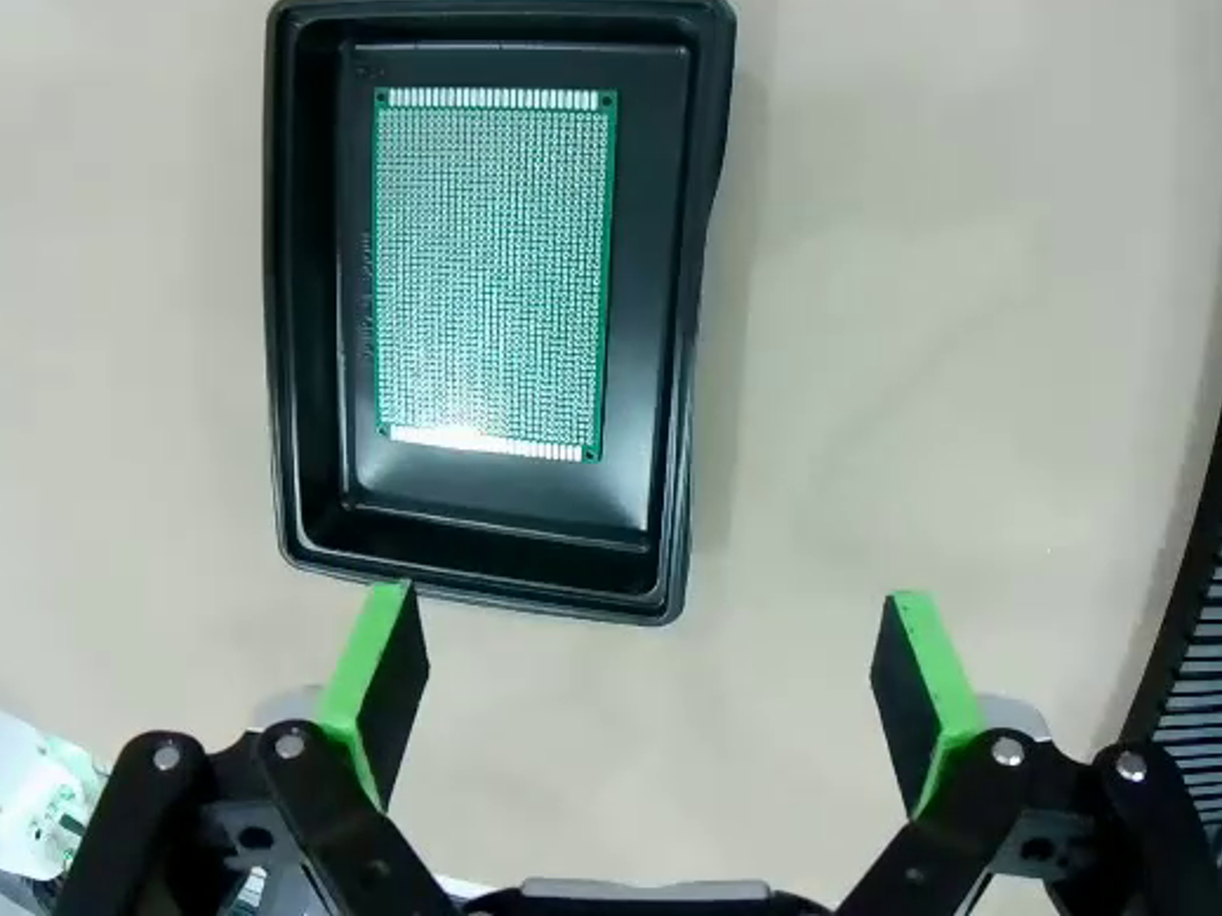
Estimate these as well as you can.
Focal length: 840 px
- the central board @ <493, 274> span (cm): 12.0
